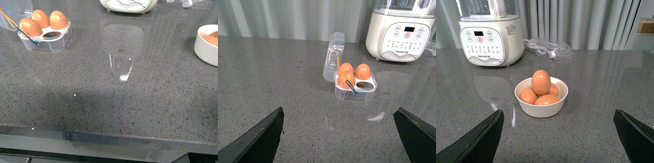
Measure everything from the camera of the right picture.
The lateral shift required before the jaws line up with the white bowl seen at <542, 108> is 14 mm to the left.
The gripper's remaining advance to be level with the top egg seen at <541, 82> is 171 mm.
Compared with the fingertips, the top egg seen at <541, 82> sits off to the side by 16 mm to the left.
